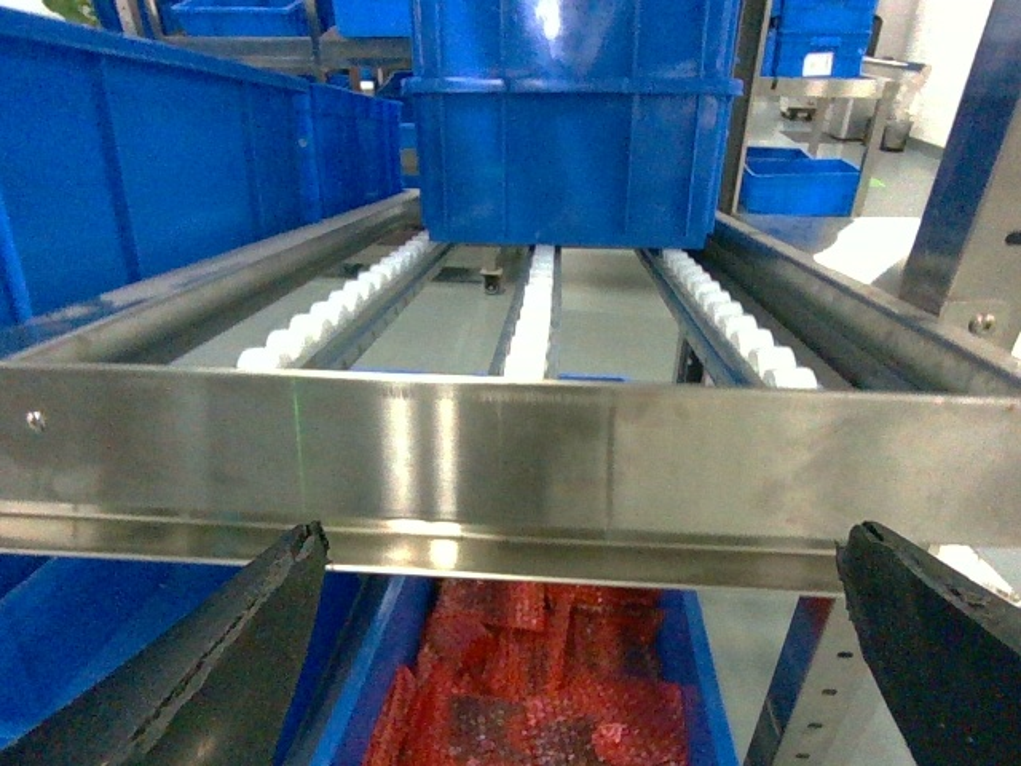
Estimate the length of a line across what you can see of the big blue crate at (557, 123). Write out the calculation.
Actual span ≈ 32.4 cm
Edge pixels: (418, 123), (728, 123)
Span in pixels = 728 − 418 = 310 px
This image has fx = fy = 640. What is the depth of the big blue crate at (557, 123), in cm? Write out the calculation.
Depth = focal length × actual span / span in pixels = 640 × 32.4 / 310 = 66.9 cm
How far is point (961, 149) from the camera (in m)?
0.344
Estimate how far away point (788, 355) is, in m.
0.373
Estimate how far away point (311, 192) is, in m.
0.761
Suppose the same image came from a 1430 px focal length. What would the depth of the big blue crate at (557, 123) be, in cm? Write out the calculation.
Depth = focal length × actual span / span in pixels = 1430 × 32.4 / 310 = 149.5 cm
